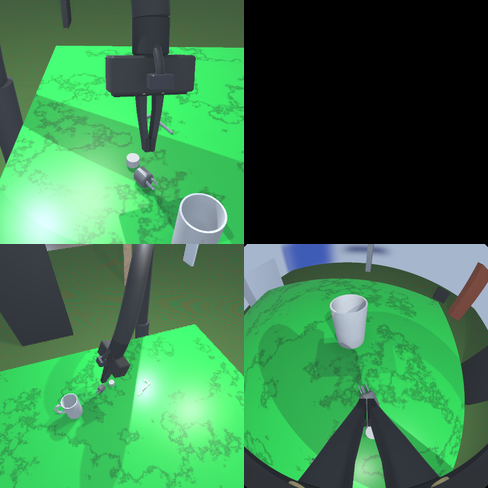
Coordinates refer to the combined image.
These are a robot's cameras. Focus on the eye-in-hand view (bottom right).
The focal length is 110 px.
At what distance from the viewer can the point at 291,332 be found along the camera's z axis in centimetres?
24.7

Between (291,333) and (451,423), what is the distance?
50.2cm

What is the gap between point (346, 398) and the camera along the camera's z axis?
0.631ft

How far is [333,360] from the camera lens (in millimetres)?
222

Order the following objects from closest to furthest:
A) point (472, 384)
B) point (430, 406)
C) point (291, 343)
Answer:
point (430, 406) < point (291, 343) < point (472, 384)

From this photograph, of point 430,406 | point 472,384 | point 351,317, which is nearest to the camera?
point 351,317

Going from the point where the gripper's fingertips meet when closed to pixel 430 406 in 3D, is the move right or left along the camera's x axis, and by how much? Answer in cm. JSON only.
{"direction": "right", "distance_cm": 14.4}

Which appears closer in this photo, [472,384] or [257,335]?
[257,335]

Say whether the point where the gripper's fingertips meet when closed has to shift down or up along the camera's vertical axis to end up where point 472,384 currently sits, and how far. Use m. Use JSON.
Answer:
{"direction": "down", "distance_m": 0.179}

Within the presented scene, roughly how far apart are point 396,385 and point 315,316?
0.30m

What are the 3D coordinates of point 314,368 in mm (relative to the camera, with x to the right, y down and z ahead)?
(-112, 5, 211)

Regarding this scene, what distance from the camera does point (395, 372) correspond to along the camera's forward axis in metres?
0.22

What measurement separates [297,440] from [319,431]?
0.196ft

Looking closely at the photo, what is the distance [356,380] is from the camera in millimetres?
208

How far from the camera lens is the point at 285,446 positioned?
13.3 cm

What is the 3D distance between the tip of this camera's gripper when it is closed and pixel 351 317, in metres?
0.13

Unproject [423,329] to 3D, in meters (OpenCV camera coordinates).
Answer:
(0.184, -0.117, 0.287)

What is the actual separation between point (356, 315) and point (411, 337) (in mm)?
181

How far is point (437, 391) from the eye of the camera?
0.21 m

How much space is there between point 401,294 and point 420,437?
49.9cm

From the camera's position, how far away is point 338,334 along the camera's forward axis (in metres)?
0.20

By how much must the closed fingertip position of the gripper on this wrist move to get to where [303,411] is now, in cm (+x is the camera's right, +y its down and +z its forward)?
(-12.5, 4.3, 5.5)

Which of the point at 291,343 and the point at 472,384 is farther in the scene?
the point at 472,384

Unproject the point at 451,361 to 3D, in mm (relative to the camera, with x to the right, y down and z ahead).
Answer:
(258, -14, 249)

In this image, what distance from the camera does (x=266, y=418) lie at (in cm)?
14.9

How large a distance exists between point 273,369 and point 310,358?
0.12 meters
